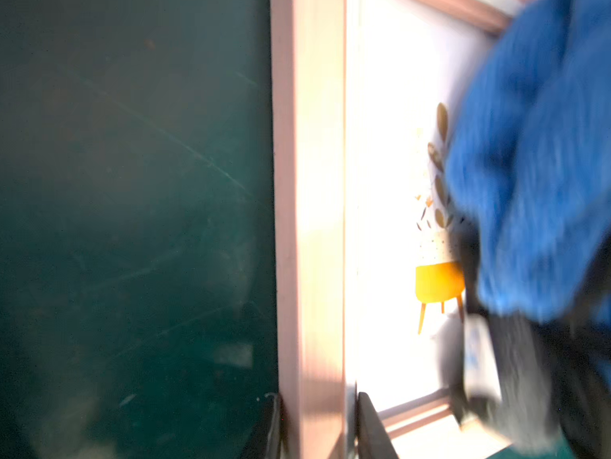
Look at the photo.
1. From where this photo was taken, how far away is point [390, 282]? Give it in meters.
about 0.106 meters
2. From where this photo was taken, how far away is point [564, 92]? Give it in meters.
about 0.073 meters
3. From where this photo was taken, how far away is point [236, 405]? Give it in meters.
about 0.092 meters
